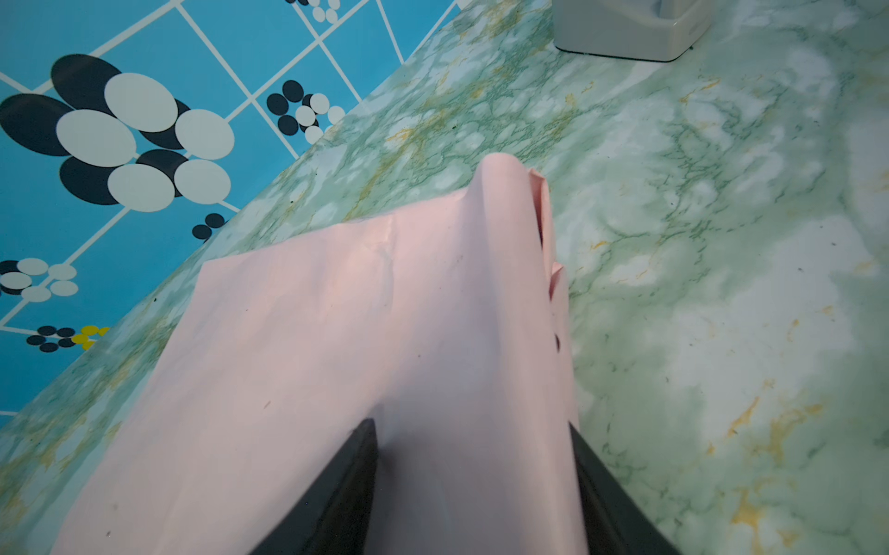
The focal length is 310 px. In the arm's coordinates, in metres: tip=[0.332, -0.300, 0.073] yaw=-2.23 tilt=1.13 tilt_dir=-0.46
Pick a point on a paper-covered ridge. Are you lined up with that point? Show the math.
Paper-covered ridge: at (433, 312)
Spot straight below the gripper: (461, 437)
Gap right in the image ≈ -0.005 m
Gap up in the image ≈ 0.034 m
Image right, in the arm's axes = (cos(yaw), sin(yaw)) = (cos(-2.23), sin(-2.23)) = (-0.612, -0.790)
Image up, in the arm's axes = (-sin(yaw), cos(yaw)) = (0.790, -0.612)
Move = gap right × image right + gap up × image up = -0.005 × (-0.612, -0.790) + 0.034 × (0.790, -0.612) = (0.030, -0.017) m
Goal = tip + move = (0.332, -0.300) + (0.030, -0.017) = (0.362, -0.317) m
Length of the move = √(0.030² + (-0.017)²) = 0.034 m
Lined up (within 0.02 m)? 0.034 ≥ 0.02, so no
